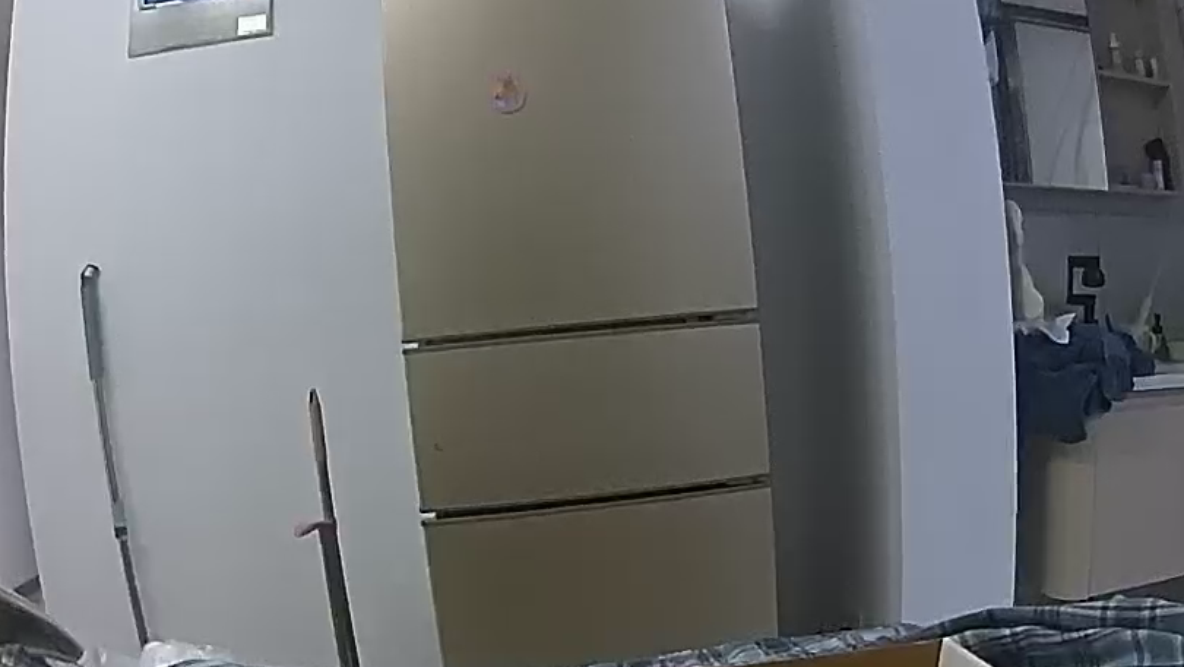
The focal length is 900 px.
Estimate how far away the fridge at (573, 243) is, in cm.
132.2
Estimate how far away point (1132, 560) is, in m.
1.553
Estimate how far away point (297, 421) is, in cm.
173.6
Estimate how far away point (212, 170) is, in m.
1.660
